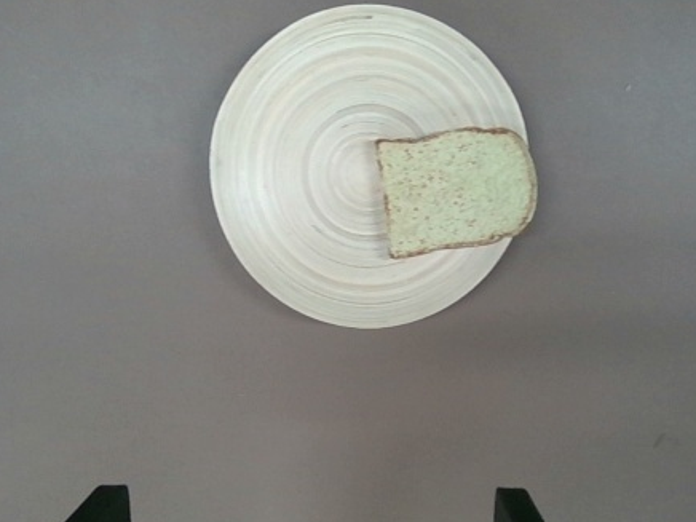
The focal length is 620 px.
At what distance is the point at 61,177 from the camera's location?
2.076 ft

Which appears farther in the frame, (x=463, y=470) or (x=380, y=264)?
(x=463, y=470)

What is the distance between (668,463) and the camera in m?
0.670

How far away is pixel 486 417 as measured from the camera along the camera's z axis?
666mm

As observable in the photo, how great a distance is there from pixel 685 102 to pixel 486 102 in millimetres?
206

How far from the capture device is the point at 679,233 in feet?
2.075

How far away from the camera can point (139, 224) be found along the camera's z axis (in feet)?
2.103

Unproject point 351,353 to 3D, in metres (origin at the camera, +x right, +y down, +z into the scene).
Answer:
(0.004, 0.100, 0.660)

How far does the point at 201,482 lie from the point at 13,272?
30.3cm

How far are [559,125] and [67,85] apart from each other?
1.608 feet

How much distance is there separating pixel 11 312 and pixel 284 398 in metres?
0.304

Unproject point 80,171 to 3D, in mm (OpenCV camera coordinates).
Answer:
(-271, -90, 632)

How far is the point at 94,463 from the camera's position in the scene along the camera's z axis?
2.226ft

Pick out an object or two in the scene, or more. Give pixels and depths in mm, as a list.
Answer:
- plate (307, 173): 621 mm
- bread (455, 192): 589 mm

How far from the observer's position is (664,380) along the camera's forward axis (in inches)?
25.82

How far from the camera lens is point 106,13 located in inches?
23.99

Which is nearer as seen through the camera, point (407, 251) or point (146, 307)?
point (407, 251)
